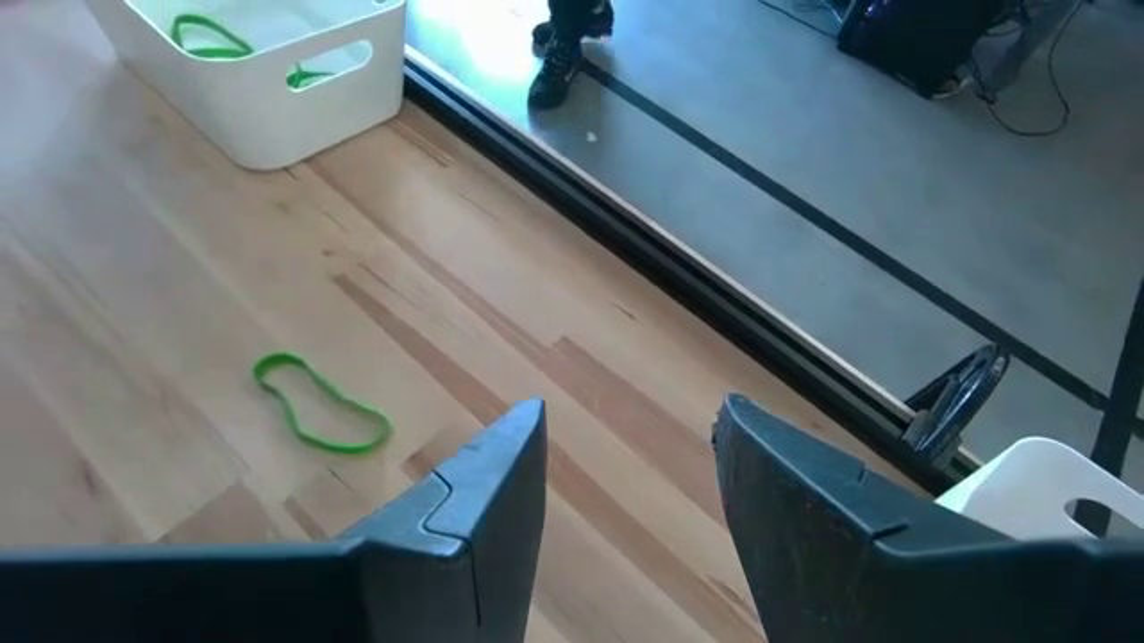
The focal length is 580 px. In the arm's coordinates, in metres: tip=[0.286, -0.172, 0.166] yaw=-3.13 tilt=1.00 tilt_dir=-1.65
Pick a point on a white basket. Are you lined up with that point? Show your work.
White basket: at (272, 124)
Where the gripper would land, going straight down: (545, 604)
Error right in the picture ≈ -0.176 m
Error up in the picture ≈ 0.243 m
Picture right, in the arm's axes = (cos(yaw), sin(yaw)) = (cos(-3.13), sin(-3.13)) = (-1.000, -0.012)
Picture up, in the arm's axes = (-sin(yaw), cos(yaw)) = (0.012, -1.000)
Move = error right × picture right + error up × picture up = -0.176 × (-1.000, -0.012) + 0.243 × (0.012, -1.000) = (0.179, -0.241) m
Goal = tip + move = (0.286, -0.172) + (0.179, -0.241) = (0.465, -0.413) m
Distance to move = √(0.179² + (-0.241)²) = 0.300 m
Lined up (within 0.02 m)? 0.300 ≥ 0.02, so no
